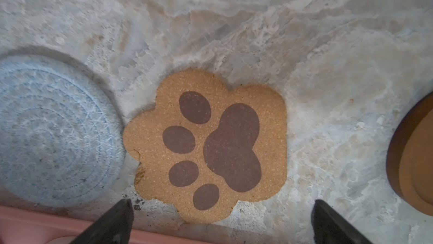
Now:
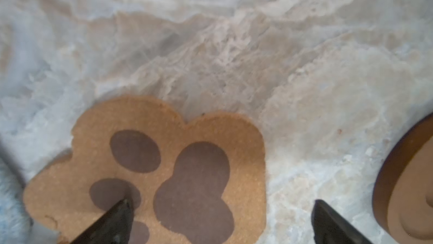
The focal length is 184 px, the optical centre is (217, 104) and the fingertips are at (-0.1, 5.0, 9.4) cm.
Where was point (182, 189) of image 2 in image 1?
[224, 139]
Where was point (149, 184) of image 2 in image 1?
[202, 132]
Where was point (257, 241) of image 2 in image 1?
[280, 192]
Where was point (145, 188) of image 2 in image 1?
[199, 135]
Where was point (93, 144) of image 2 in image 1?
[169, 100]
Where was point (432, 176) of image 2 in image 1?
out of view
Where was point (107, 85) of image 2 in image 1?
[181, 59]
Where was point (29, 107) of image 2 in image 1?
[133, 73]
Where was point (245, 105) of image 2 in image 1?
[274, 76]
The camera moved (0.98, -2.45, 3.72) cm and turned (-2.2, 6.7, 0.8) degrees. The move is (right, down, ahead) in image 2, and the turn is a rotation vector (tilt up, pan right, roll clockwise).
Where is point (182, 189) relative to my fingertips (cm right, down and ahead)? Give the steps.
Match in image 1: (224, 139)
Lens distortion: small
Without the rotation = (224, 139) rotated by (2.2, -6.7, -0.8) degrees = (203, 132)
Shift in y = 132 − 189 = -57 px
Pixels from centre = 132 − 104 = 28 px
Depth = (focal length × move down − pixels from centre × move ahead) / shift = (184 × (-2.45) − 28 × 3.72) / (-57) = (-450.8 − 104.16) / (-57) = -554.96 / (-57) = 9.7 cm
Right of the camera ≈ -1.8 cm
Down from the camera ≈ 4.1 cm
From the fingertips = (right, down, depth) − fingertips = (-1.8, 4.1, 9.7) − (-0.1, 5.0, 9.4) = (-1.7, -0.9, 0.3) cm
If I closed now, would that point be between the fingertips? maybe
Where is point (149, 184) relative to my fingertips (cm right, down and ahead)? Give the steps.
Match in image 1: (202, 132)
Lens distortion: small
Without the rotation = (202, 132) rotated by (2.2, -6.7, -0.8) degrees = (181, 126)
Shift in y = 126 − 184 = -58 px
Pixels from centre = 126 − 104 = 22 px
Depth = (focal length × move down − pixels from centre × move ahead) / shift = (184 × (-2.45) − 22 × 3.72) / (-58) = (-450.8 − 81.84) / (-58) = -532.64 / (-58) = 9.2 cm
Right of the camera ≈ -3.4 cm
Down from the camera ≈ 3.6 cm
From the fingertips = (right, down, depth) − fingertips = (-3.4, 3.6, 9.2) − (-0.1, 5.0, 9.4) = (-3.3, -1.4, -0.2) cm
If I closed now, would that point be between the fingertips? maybe
